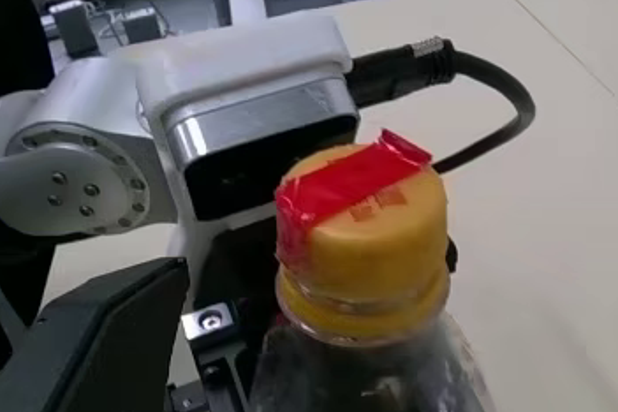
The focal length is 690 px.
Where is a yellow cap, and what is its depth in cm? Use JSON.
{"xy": [367, 279], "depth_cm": 10.2}
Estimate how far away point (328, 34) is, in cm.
14.9
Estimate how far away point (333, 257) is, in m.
0.10
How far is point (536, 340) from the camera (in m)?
0.34
